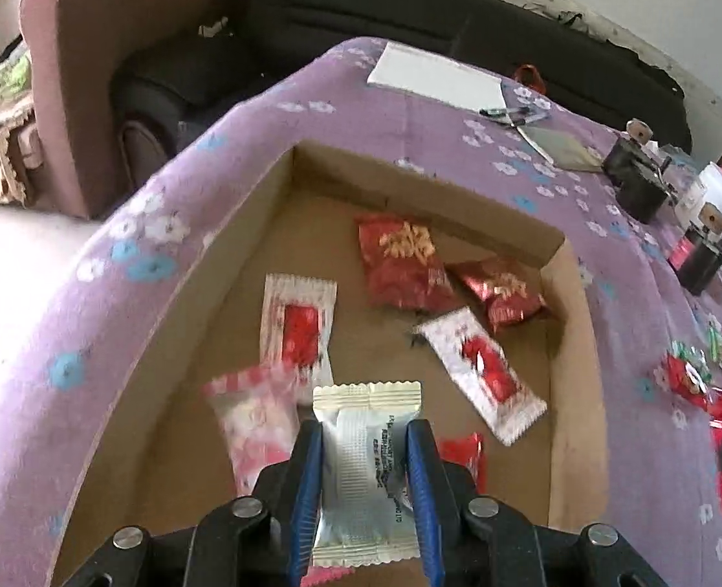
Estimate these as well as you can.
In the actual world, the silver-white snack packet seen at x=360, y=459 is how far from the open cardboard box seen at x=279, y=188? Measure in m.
0.189
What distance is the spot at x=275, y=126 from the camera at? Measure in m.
0.315
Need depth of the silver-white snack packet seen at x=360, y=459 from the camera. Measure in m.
0.105
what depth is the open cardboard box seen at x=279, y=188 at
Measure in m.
0.247
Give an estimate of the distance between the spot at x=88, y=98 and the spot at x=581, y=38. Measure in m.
1.671
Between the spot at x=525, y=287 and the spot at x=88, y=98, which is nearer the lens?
spot at x=525, y=287
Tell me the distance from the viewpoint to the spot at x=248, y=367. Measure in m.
0.182
